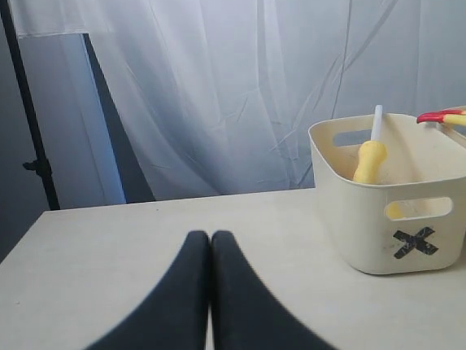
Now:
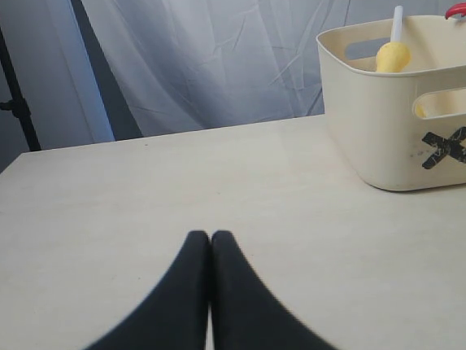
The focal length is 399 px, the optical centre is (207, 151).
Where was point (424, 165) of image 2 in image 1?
[395, 255]
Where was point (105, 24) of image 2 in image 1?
[123, 93]
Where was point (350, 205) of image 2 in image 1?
[334, 285]
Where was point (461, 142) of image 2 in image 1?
[425, 239]
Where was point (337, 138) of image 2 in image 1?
[325, 219]
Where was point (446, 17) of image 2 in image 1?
[417, 122]
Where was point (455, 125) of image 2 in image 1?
[420, 225]
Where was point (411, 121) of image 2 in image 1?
[383, 222]
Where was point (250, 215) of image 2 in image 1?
hidden
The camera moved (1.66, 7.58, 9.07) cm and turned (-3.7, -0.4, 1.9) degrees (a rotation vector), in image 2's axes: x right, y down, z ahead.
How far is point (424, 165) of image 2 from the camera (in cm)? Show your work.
Match in image 1: (395, 255)
Lens distortion: small
Corrected for the turn = (395, 255) rotated by (3.7, 0.4, -1.9) degrees = (399, 222)
Parallax in y = 222 - 165 = 57 px
Pixels from centre = 222 - 151 = 71 px
Depth = (focal length · move down - pixels from centre · move ahead) / parallax = (399 · 7.58 - 71 · 9.07) / 57 = (3024.42 - 643.97) / 57 = 2380.45 / 57 = 41.8 cm
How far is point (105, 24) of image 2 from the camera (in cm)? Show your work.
Match in image 1: (123, 93)
Lens distortion: small
Corrected for the turn = (123, 93) rotated by (3.7, 0.4, -1.9) degrees = (123, 69)
Parallax in y = 69 - 24 = 45 px
Pixels from centre = 69 - 151 = -82 px
Depth = (focal length · move down - pixels from centre · move ahead) / parallax = (399 · 7.58 - (-82) · 9.07) / 45 = (3024.42 - (-743.74)) / 45 = 3768.16 / 45 = 83.7 cm
